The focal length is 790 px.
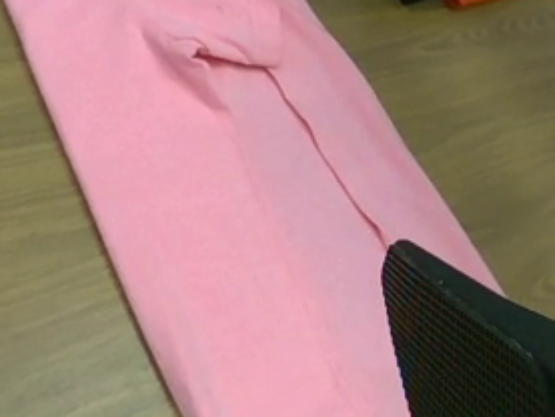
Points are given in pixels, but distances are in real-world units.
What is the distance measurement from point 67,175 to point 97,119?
42mm

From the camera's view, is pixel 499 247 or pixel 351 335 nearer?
pixel 351 335

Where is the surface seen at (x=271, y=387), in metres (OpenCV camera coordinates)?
(-0.005, 0.097, 0.434)

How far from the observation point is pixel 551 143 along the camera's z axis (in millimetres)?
682

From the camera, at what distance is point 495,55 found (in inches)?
27.80

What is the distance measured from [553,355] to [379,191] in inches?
17.96

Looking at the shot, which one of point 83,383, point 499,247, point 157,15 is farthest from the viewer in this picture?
point 499,247

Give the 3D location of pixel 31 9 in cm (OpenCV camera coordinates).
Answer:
(-15.2, -12.3, 46.5)

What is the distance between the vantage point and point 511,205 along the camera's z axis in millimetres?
616

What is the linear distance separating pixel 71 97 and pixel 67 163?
0.141 ft

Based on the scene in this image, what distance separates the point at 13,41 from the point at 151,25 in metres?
0.097

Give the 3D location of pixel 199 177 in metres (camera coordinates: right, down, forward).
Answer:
(-0.048, -0.019, 0.473)

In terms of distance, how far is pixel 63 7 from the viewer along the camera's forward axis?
18.87 inches

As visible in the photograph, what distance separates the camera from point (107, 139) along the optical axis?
17.75 inches

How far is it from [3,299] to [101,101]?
0.139 m

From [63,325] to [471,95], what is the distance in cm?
40.7

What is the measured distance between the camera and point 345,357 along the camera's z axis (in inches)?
18.47

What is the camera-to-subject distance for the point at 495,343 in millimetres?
99

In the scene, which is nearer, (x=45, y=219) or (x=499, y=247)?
(x=45, y=219)

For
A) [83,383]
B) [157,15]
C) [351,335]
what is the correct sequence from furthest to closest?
[157,15]
[351,335]
[83,383]

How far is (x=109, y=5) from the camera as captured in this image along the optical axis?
1.652 feet

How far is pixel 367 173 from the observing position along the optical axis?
547 mm
